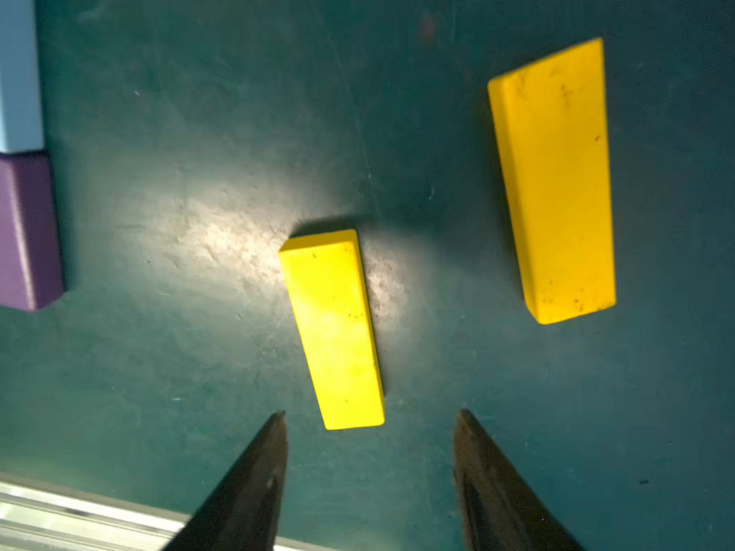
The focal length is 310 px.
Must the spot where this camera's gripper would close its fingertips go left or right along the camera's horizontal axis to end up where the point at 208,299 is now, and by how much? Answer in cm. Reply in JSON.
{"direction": "left", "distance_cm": 7.1}

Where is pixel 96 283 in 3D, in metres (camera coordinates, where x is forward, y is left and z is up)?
(0.136, 0.122, -0.003)

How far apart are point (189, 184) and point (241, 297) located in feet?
0.160

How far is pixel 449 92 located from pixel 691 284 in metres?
0.133

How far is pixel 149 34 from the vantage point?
0.327 feet

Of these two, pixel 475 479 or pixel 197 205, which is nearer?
pixel 475 479

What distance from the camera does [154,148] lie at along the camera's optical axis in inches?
4.49

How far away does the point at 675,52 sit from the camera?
10.3 centimetres

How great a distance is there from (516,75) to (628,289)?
4.09 inches

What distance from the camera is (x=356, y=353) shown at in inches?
5.34

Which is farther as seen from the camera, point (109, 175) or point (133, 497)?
point (133, 497)

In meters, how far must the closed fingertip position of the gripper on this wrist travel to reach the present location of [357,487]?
0.120

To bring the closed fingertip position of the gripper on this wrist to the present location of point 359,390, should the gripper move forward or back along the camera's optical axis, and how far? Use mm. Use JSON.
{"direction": "forward", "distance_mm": 48}

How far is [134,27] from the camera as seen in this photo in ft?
0.325

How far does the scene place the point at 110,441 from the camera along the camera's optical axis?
0.177 m

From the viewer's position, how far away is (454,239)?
0.129 m

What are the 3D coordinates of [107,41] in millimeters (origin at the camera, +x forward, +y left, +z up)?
(101, 88, 74)

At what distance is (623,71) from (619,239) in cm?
5.9

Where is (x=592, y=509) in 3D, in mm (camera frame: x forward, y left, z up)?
(198, -139, -135)

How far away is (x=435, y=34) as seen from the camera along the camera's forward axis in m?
0.100

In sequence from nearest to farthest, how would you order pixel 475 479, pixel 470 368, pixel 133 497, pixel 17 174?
pixel 475 479
pixel 17 174
pixel 470 368
pixel 133 497

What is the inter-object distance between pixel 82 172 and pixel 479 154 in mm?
154

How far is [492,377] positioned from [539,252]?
6.9 cm

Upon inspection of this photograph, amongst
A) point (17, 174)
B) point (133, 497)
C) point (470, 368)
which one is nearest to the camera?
point (17, 174)

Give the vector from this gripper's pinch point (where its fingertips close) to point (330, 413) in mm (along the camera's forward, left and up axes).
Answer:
(53, 17, -14)

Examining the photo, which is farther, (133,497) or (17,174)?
(133,497)

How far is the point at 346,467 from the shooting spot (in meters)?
0.185
